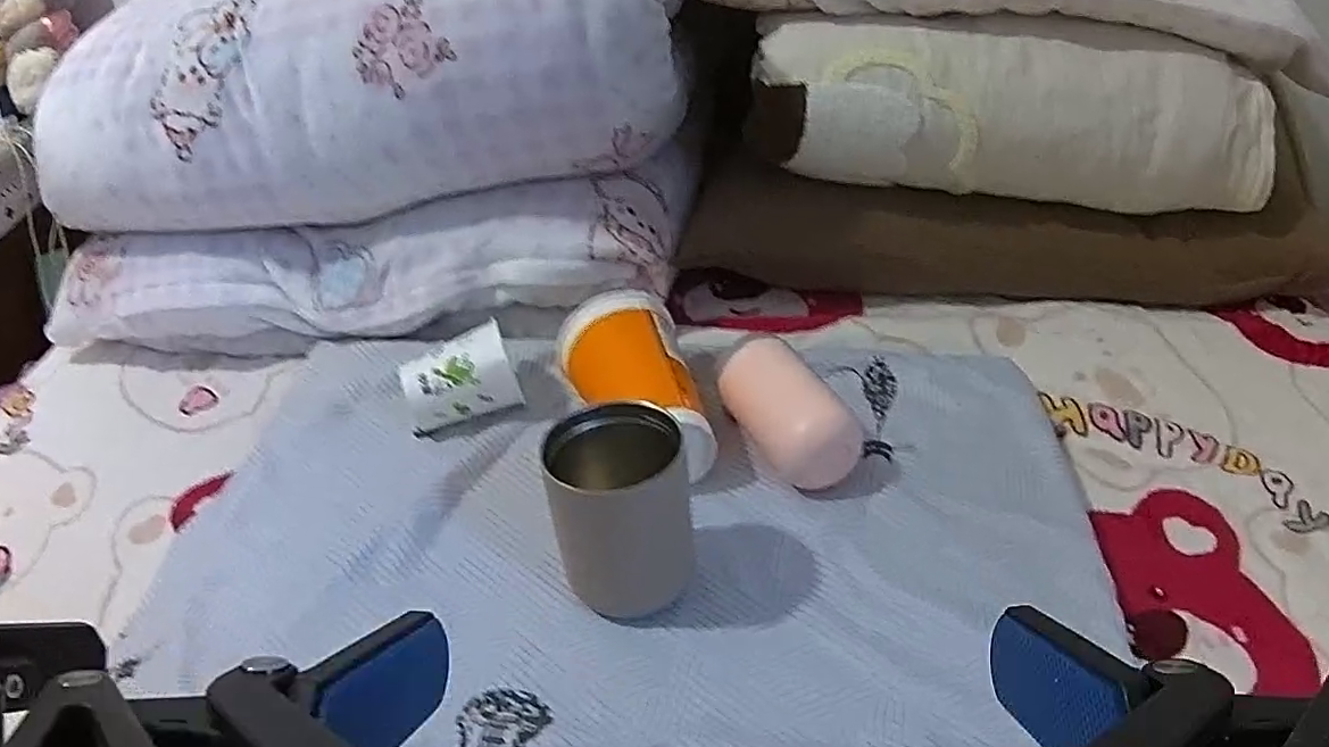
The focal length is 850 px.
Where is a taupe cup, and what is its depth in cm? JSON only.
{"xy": [626, 526], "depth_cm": 41.6}
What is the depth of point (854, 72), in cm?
63.4
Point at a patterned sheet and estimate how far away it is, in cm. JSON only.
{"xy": [1284, 537], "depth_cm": 51.2}
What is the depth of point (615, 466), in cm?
45.0
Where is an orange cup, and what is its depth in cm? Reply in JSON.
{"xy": [614, 347], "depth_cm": 56.5}
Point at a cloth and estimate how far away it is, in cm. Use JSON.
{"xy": [811, 700], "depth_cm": 41.8}
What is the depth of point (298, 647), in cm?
44.5
